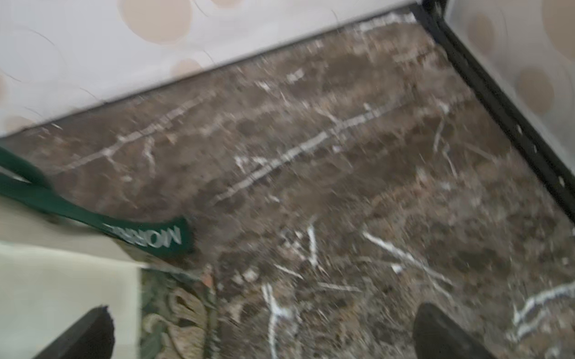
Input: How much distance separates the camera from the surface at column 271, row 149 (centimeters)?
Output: ~40.1 cm
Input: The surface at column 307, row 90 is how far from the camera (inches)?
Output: ~17.2 in
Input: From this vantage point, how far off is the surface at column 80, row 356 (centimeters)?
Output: ~8.1 cm
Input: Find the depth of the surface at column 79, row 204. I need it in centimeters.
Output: ~41.0 cm
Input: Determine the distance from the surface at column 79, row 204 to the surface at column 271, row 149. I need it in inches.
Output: ~10.9 in
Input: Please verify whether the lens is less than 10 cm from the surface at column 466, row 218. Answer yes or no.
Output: no
